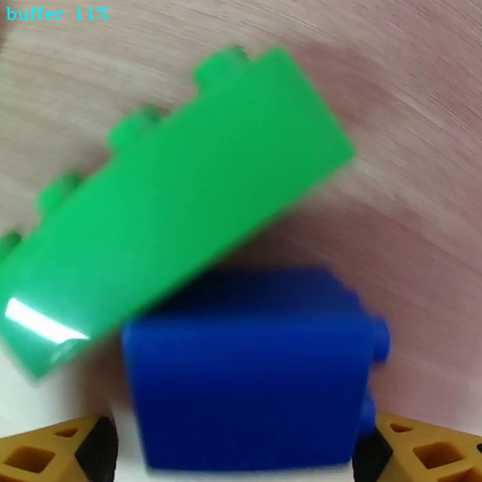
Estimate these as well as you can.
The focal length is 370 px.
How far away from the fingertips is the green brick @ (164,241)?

about 6.6 centimeters

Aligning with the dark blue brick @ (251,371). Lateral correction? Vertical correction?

0.1 centimeters to the right, then 4.5 centimeters up

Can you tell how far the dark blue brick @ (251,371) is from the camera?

about 5.3 centimeters

